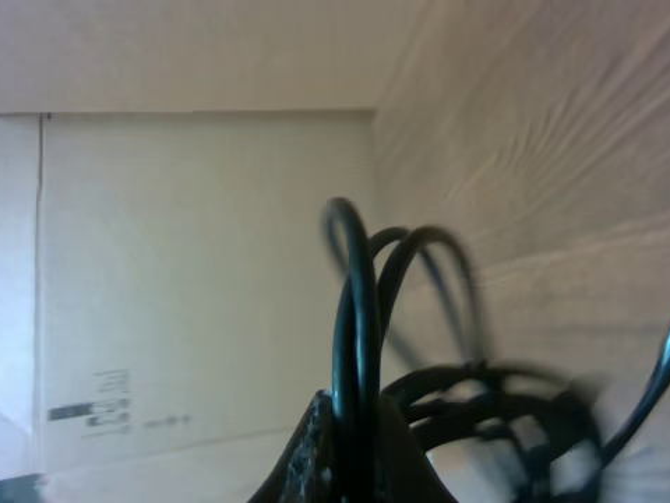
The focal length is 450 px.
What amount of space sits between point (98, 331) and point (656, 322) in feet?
2.83

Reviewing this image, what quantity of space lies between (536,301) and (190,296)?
0.66 metres

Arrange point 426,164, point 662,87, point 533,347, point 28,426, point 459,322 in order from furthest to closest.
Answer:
point 28,426 → point 426,164 → point 459,322 → point 533,347 → point 662,87

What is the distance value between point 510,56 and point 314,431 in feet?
1.53

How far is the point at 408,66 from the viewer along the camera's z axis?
28.37 inches

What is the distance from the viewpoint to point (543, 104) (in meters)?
0.40

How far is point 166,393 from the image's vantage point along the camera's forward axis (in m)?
0.85

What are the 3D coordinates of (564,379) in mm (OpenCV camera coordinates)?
(220, 123, 418)

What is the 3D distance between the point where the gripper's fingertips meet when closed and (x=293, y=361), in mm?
826

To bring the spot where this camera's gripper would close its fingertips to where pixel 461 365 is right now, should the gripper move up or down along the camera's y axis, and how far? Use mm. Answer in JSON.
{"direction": "down", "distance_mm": 133}

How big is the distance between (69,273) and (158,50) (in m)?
0.44

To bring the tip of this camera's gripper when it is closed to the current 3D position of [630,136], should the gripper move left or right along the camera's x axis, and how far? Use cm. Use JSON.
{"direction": "right", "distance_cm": 20.5}

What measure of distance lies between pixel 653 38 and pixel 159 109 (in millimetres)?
817

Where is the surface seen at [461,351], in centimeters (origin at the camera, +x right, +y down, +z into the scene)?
(18.5, 14.6, 65.1)

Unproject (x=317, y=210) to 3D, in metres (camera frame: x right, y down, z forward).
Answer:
(-0.035, -0.087, 0.963)

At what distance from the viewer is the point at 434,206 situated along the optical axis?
2.248 feet

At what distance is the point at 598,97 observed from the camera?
33.3cm

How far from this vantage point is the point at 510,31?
43.6 centimetres

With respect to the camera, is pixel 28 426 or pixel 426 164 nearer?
pixel 426 164

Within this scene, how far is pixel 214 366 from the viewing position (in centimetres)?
87.4

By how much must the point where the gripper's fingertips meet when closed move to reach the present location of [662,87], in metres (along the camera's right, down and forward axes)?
(0.207, -0.141, 0.183)

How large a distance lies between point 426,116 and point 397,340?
0.50 metres

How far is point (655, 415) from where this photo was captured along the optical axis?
31.5 centimetres

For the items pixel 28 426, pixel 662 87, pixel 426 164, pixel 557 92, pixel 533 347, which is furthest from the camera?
pixel 28 426

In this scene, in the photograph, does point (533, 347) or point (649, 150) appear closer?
point (649, 150)

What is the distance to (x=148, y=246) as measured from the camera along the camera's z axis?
0.90 m

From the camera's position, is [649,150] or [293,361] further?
[293,361]
